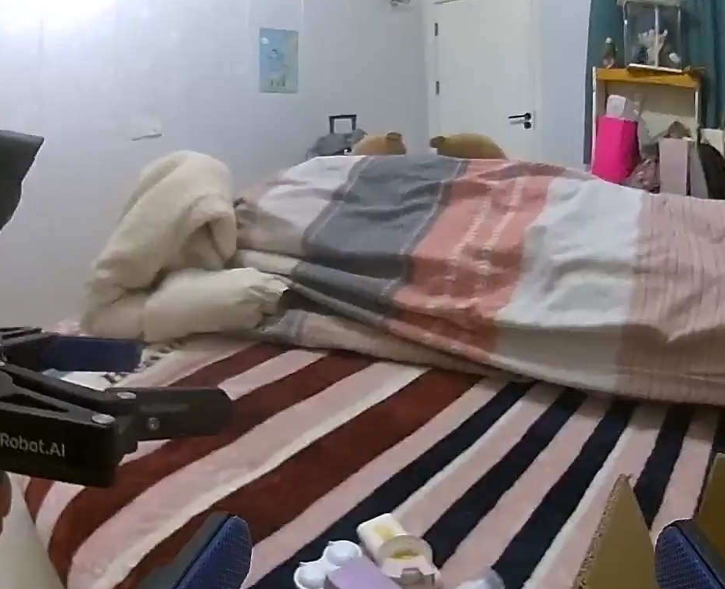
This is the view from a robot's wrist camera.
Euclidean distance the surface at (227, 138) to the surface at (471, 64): 176cm
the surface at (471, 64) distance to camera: 312cm
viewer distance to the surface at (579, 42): 253cm
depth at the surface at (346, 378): 59cm
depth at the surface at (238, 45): 245cm
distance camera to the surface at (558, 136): 279cm
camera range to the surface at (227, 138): 255cm
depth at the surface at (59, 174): 192cm
